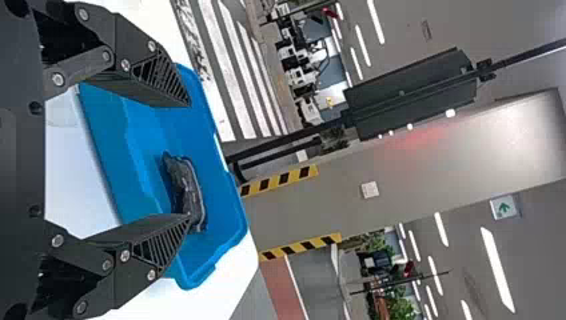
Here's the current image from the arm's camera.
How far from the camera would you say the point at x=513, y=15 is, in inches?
93.5 inches
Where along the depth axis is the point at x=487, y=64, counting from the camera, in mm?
1555 millimeters
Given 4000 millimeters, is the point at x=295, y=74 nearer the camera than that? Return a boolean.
False
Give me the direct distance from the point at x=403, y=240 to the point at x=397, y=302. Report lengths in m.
2.786 meters
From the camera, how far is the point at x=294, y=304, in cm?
308.2 centimeters
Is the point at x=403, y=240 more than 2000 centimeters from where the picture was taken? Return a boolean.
False
